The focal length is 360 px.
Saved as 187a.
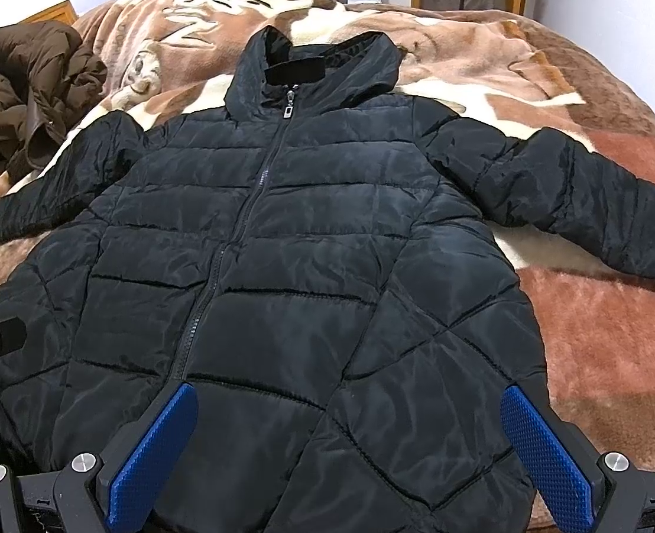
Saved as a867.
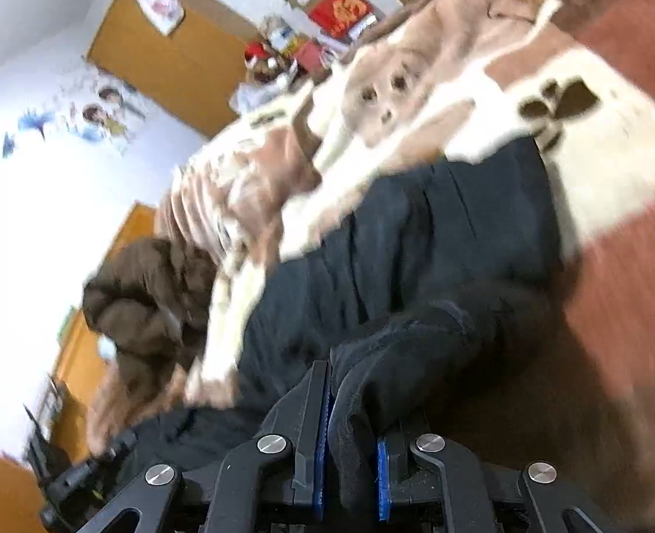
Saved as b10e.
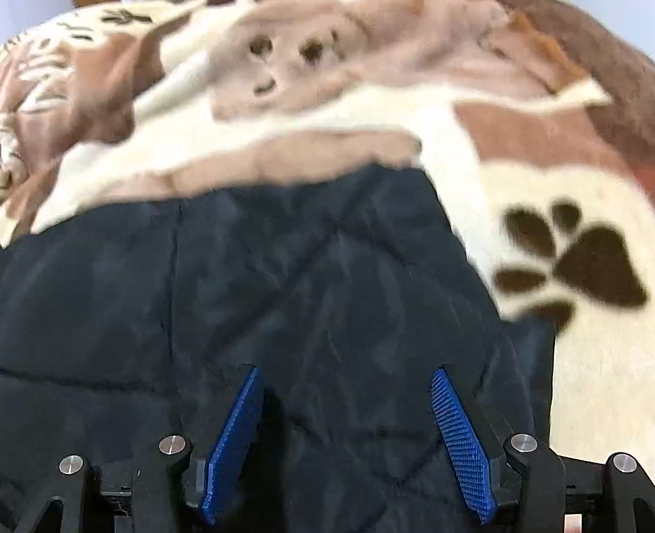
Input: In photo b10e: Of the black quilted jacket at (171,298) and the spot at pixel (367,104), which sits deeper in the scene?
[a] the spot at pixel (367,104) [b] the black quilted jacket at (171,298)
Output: a
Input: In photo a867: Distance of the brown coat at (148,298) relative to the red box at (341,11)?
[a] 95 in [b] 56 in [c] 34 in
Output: a
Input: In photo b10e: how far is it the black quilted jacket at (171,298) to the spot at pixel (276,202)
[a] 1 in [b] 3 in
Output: b
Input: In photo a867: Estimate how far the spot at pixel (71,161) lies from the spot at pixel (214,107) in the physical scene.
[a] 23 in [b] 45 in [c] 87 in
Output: b
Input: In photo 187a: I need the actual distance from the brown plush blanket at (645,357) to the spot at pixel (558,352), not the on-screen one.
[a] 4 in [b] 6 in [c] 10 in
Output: a
